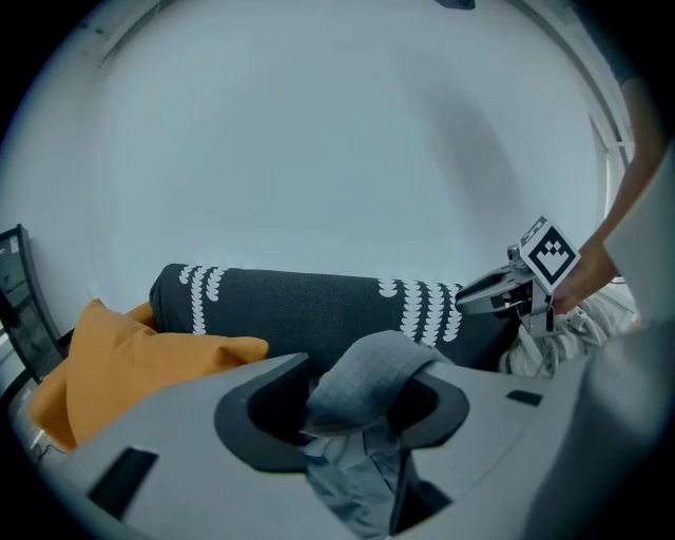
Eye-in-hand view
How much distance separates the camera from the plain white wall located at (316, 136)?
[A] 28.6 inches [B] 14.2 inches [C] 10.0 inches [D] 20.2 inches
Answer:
[B]
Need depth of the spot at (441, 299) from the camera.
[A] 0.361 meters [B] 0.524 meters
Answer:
[A]
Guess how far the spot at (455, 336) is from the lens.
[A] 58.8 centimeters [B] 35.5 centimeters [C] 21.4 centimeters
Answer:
[B]
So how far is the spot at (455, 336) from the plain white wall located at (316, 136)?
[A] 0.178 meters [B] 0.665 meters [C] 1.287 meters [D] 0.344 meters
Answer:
[B]
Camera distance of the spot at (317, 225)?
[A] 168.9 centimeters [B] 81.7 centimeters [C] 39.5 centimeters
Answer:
[C]
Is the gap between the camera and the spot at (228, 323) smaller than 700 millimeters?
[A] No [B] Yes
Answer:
[B]
